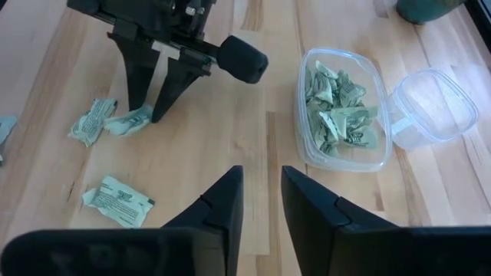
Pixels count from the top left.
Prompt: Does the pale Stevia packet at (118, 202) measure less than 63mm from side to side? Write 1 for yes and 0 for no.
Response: 1

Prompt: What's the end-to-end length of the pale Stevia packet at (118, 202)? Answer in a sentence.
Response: At its longest, the pale Stevia packet at (118, 202) measures roughly 52mm.

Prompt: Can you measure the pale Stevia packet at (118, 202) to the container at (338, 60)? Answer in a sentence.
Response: The pale Stevia packet at (118, 202) and the container at (338, 60) sit about 284mm from each other.

